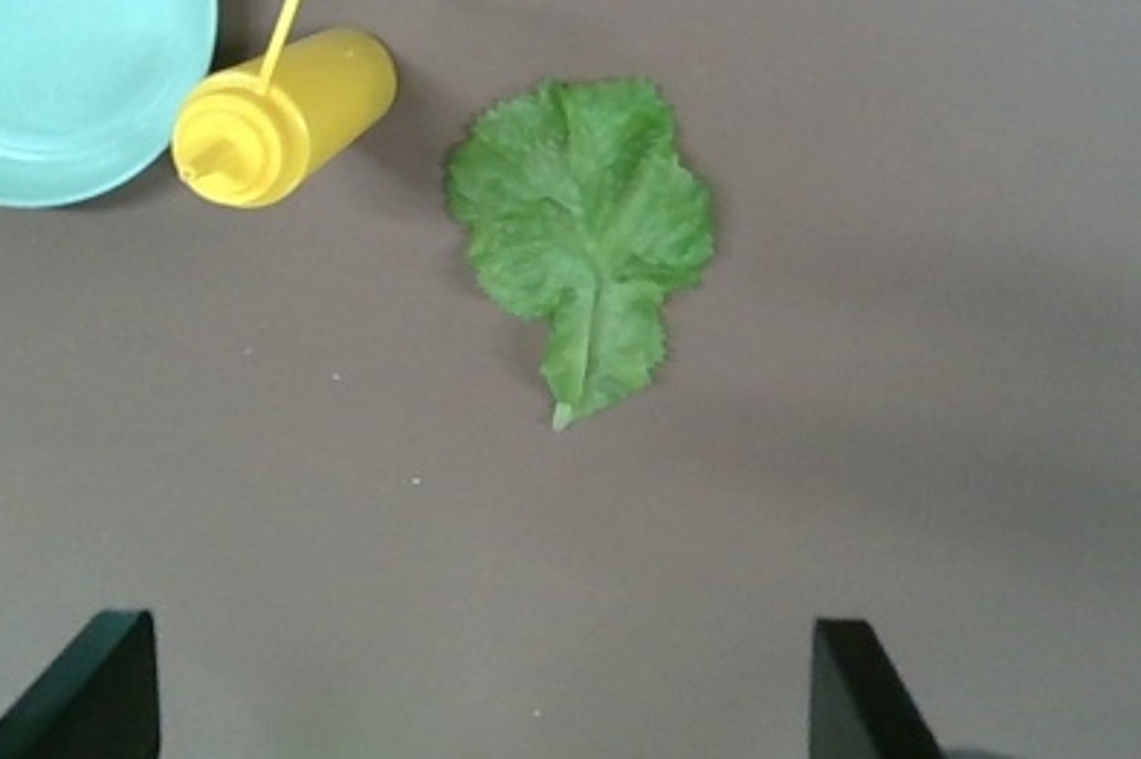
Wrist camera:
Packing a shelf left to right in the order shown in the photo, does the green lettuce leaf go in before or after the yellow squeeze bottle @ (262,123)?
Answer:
after
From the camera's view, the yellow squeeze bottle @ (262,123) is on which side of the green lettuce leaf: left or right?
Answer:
left
